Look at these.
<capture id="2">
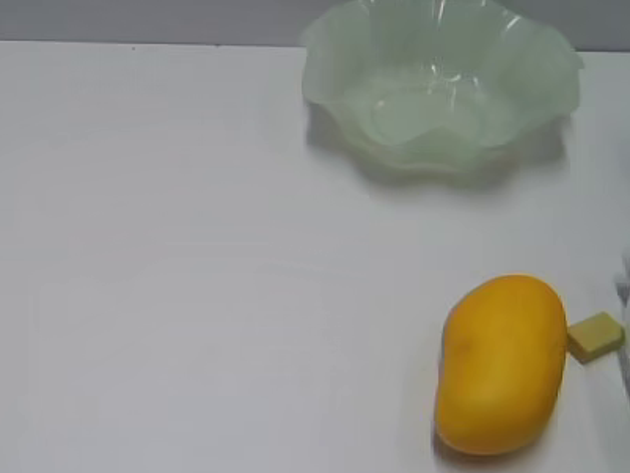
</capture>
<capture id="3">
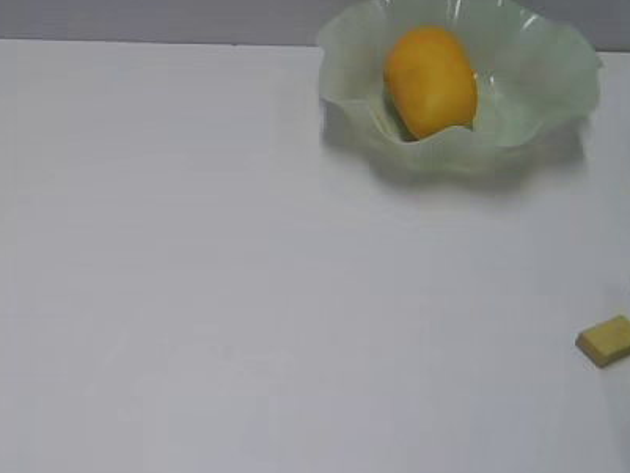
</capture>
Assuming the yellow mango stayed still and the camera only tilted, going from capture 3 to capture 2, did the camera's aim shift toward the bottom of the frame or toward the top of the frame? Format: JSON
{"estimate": "toward the top of the frame"}
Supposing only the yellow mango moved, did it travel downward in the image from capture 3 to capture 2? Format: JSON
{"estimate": "yes"}
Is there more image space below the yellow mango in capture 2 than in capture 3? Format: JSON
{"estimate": "no"}
